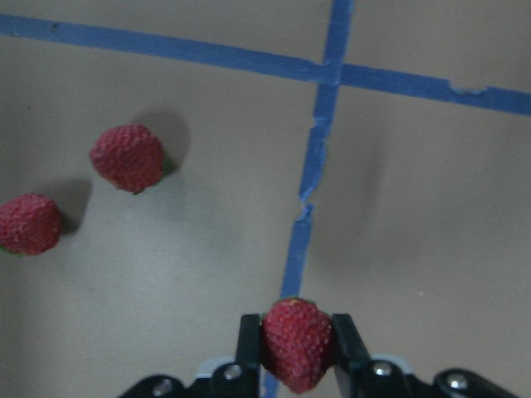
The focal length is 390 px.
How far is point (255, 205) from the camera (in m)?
0.20
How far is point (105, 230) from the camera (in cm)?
20.7
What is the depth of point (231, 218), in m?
0.20
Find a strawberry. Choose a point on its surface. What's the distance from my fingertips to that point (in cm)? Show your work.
Where the fingertips would meet: at (295, 338), depth ≈ 16.0 cm
Strawberry: at (30, 217), depth ≈ 18.2 cm
Forward = object depth - fingertip depth = 18.2 - 16.0 = 2.2 cm
Right of the fingertips ≈ -12.4 cm
Down from the fingertips ≈ -5.0 cm
Distance = sqrt(forward^2 + right^2 + down^2) = sqrt(2.2^2 + (-12.4)^2 + (-5.0)^2) = 13.5 cm
